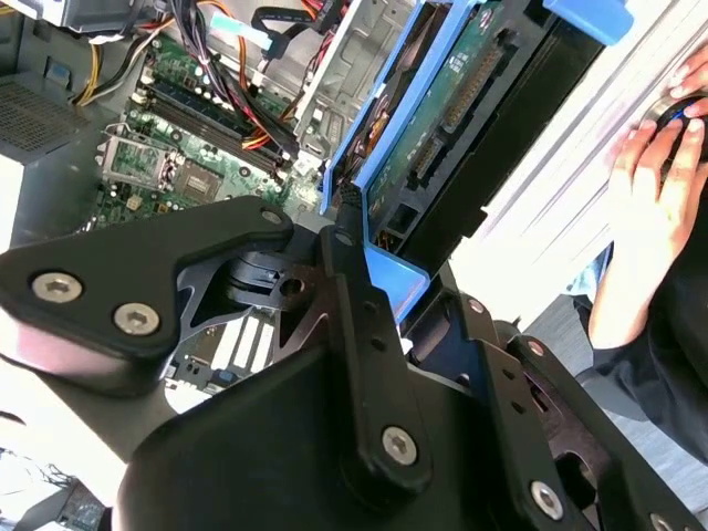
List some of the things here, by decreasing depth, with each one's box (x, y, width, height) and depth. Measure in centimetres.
1. green motherboard: [84, 37, 237, 193]; 45.7 cm
2. green circuit board: [367, 2, 136, 226]; 12.0 cm

